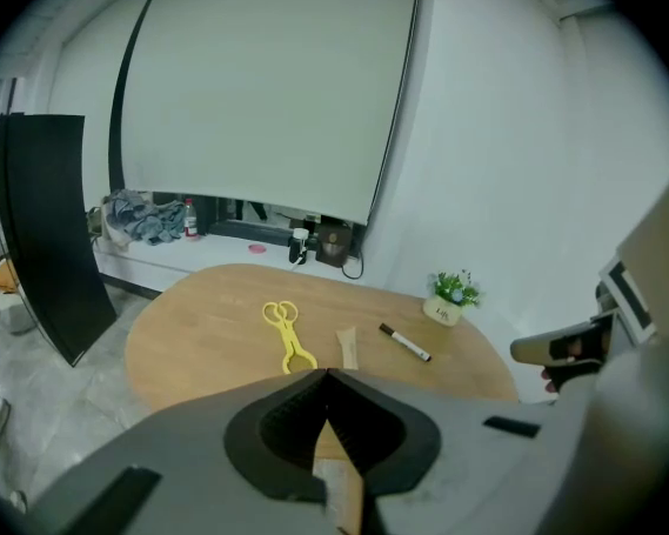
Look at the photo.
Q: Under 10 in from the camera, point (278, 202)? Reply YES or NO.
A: NO
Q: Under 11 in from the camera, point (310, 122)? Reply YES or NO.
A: NO
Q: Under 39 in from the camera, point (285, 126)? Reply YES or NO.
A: YES
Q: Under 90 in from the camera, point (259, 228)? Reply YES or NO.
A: YES
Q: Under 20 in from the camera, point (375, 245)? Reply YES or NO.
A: NO
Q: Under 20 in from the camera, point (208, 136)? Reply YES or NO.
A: NO
